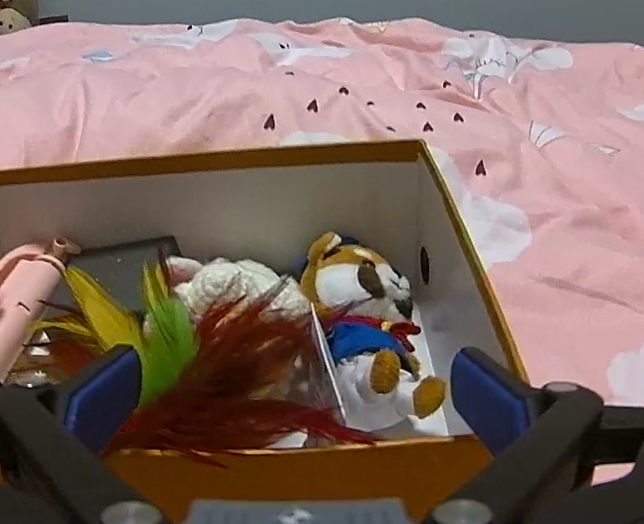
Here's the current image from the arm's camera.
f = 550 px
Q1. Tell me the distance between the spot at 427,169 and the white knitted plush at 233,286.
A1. That's roughly 12.5 centimetres.

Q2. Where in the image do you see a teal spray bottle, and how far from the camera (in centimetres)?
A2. I can't find the teal spray bottle in this picture.

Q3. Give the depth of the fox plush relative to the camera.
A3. The camera is 30.2 centimetres from the fox plush.

